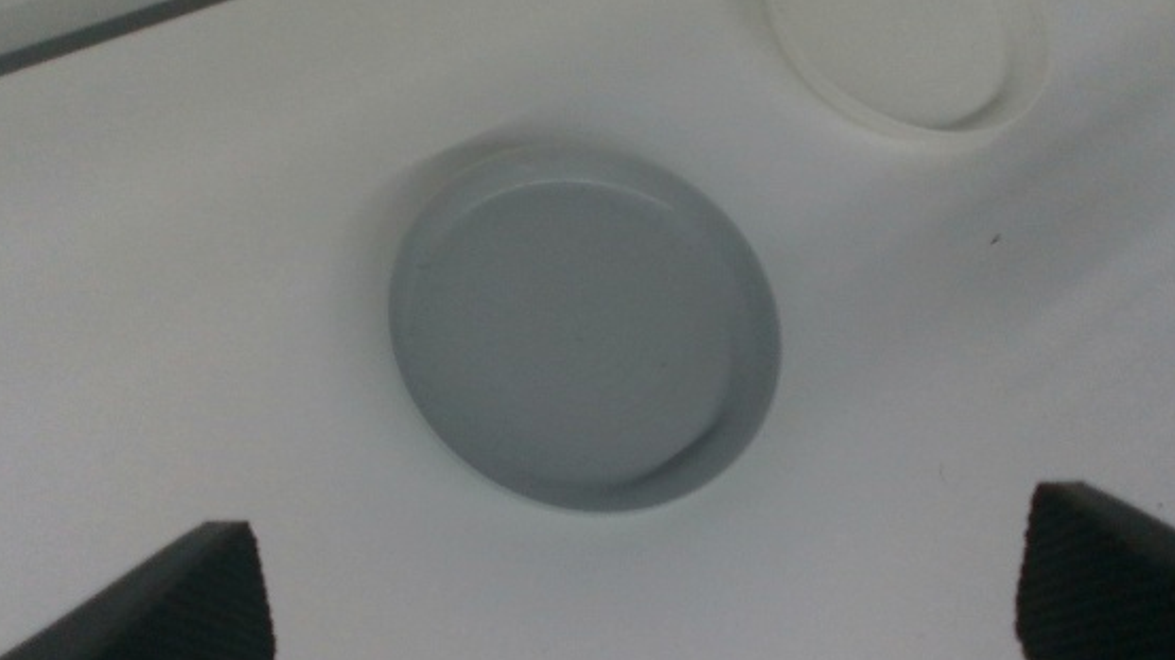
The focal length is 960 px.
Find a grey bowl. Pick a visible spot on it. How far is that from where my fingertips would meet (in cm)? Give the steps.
Where the fingertips would meet: at (640, 575), depth ≈ 11.9 cm
Grey bowl: at (584, 323), depth ≈ 45.3 cm
Forward = object depth - fingertip depth = 45.3 - 11.9 = 33.4 cm
Right of the fingertips ≈ -1.6 cm
Down from the fingertips ≈ -3.8 cm
Total distance = √(forward² + right² + down²) = √(33.4² + (-1.6)² + (-3.8)²) = 33.7 cm
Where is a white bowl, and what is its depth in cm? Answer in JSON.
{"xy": [898, 35], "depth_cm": 58.5}
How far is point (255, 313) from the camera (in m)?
0.423
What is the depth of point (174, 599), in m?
0.097
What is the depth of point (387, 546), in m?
0.397
